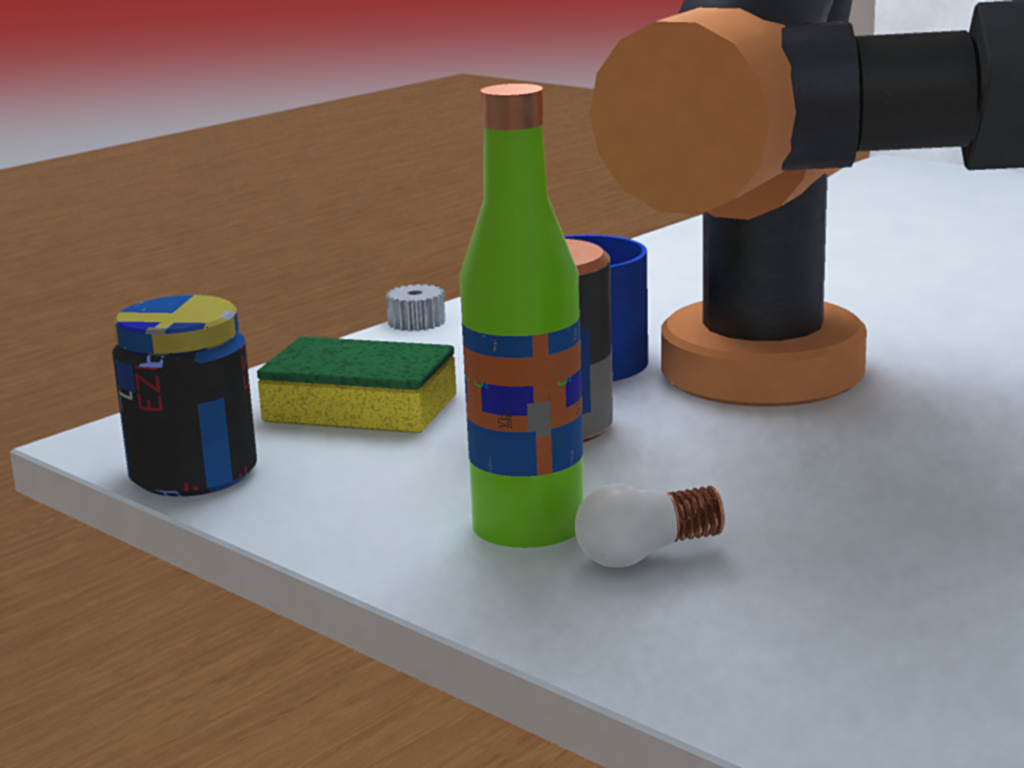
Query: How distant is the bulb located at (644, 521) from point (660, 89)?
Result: about 22.4 cm
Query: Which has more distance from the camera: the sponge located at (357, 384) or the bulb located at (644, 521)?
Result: the sponge
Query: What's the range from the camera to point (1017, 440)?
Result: about 94.6 cm
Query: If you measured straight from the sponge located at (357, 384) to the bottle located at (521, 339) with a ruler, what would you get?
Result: about 21.8 cm
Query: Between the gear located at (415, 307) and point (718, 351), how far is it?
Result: about 26.1 cm
